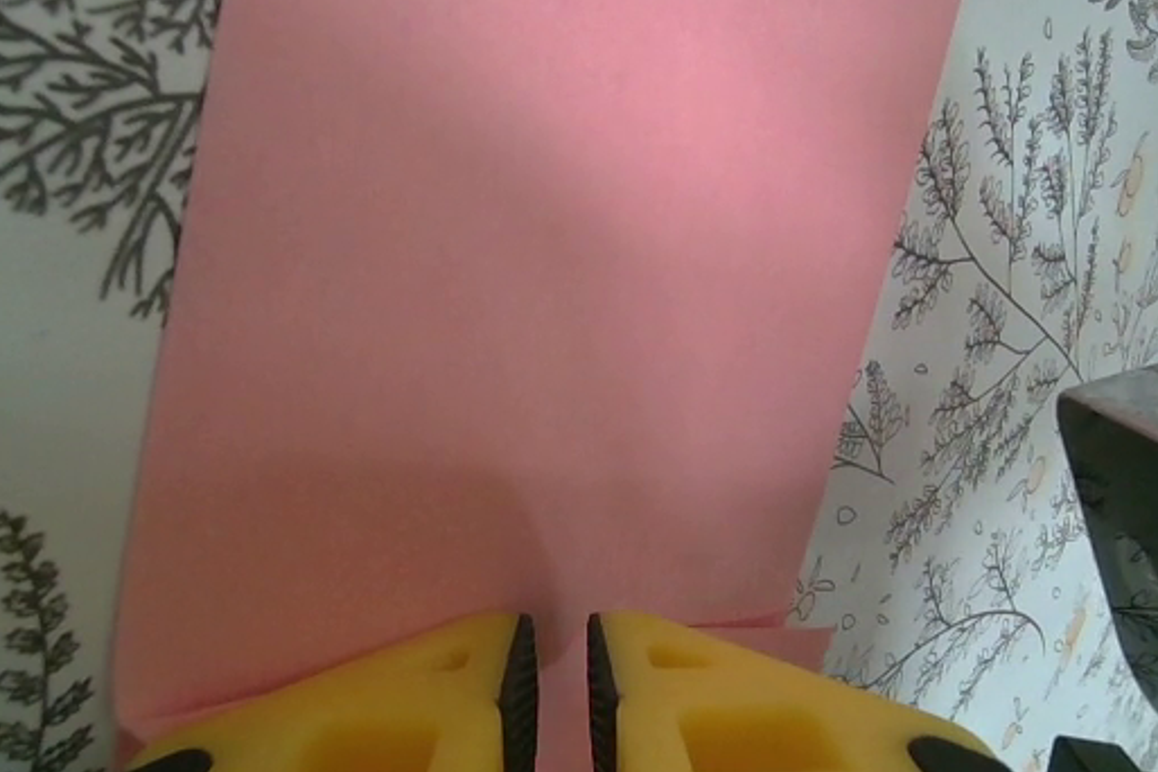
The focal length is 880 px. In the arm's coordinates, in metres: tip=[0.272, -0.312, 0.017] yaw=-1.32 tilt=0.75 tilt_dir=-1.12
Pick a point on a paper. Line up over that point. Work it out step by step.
Paper: at (556, 235)
Where the gripper would land: (541, 635)
Error right in the picture ≈ 0.002 m
Error up in the picture ≈ 0.044 m
Picture right, in the arm's axes = (cos(yaw), sin(yaw)) = (cos(-1.32), sin(-1.32)) = (0.248, -0.969)
Picture up, in the arm's axes = (-sin(yaw), cos(yaw)) = (0.969, 0.248)
Move = error right × picture right + error up × picture up = 0.002 × (0.248, -0.969) + 0.044 × (0.969, 0.248) = (0.043, 0.009) m
Goal = tip + move = (0.272, -0.312) + (0.043, 0.009) = (0.315, -0.303) m
Distance to move = √(0.043² + 0.009²) = 0.044 m
Lined up before moving (within 0.02 m)? 0.044 ≥ 0.02, so no
